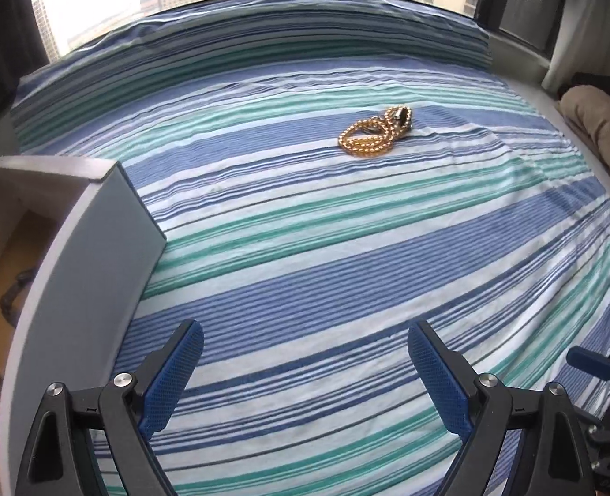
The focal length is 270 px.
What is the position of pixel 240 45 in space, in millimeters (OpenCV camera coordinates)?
(-118, -371, 390)

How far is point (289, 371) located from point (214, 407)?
63 millimetres

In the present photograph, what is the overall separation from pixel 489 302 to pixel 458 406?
0.621 feet

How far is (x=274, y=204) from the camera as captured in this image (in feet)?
0.835

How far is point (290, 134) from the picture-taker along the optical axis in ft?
1.015

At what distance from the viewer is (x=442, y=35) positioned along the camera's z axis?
45.3 cm

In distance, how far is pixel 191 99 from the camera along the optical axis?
35.9cm

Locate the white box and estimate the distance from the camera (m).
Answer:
(85,238), 0.130 m

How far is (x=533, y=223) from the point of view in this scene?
0.844ft

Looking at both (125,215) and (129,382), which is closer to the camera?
(129,382)

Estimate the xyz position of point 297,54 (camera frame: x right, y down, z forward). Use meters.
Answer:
(-0.013, -0.376, 0.436)

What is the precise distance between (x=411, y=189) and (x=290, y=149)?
0.460 feet

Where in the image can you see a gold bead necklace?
(361, 137)

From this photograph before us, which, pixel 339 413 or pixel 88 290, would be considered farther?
pixel 339 413

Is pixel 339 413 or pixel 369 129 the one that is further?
pixel 369 129

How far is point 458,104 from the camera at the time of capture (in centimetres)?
38.4

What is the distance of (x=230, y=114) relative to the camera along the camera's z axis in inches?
13.06

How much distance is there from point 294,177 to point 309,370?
0.184 m

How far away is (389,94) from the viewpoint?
1.234 ft

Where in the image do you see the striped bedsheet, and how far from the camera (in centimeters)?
(350, 264), 22.5 centimeters
